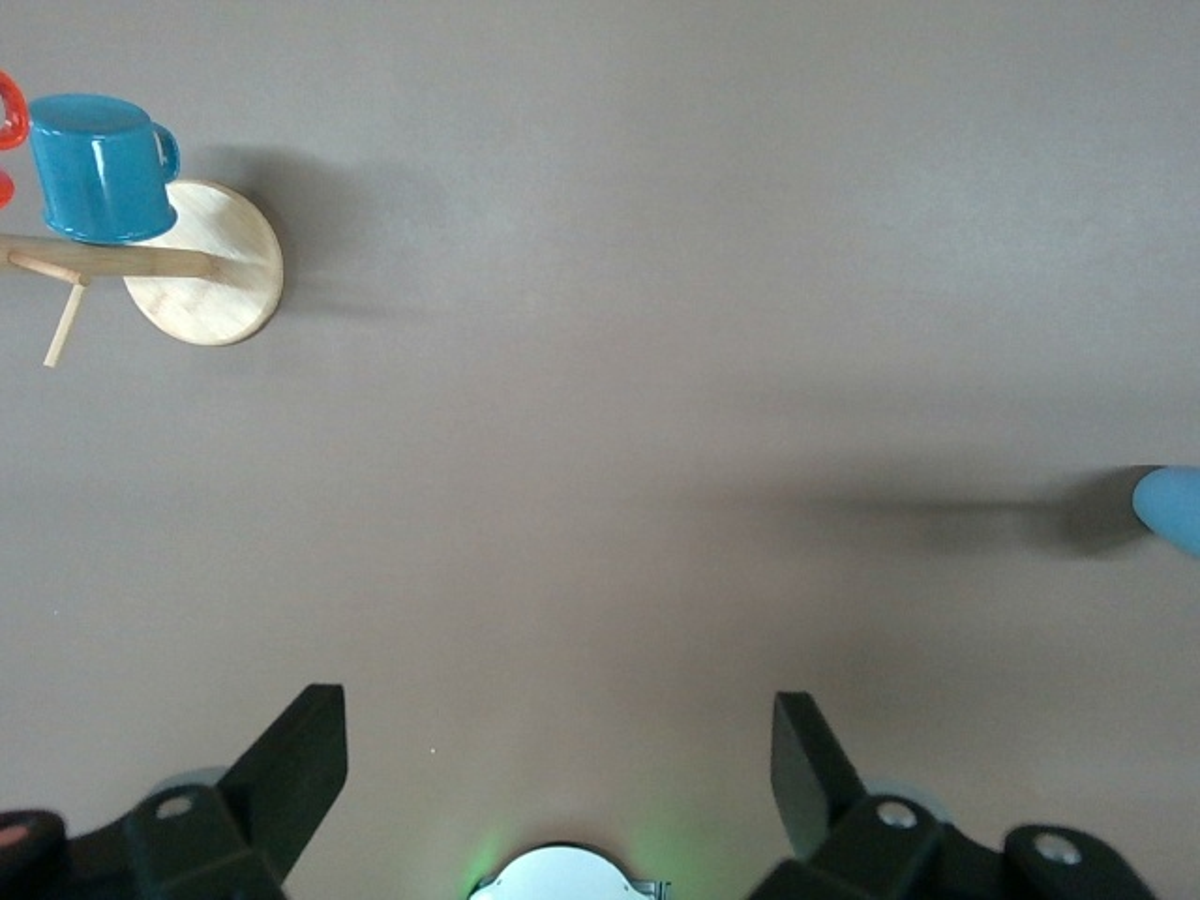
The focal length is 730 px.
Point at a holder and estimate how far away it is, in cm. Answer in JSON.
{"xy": [207, 280], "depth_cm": 58.6}
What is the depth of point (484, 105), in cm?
56.7
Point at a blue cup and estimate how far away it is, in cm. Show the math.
Location: (105, 160)
Opposite edges: (104, 96), (104, 242)
Size in the image = 242 - 96 = 146 px
Real size ≈ 9.1 cm
Distance = focal length · real size / size in the image = 730 · 9.1 / 146 = 45.5 cm
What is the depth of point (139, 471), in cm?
63.7
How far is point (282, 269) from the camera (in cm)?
59.0
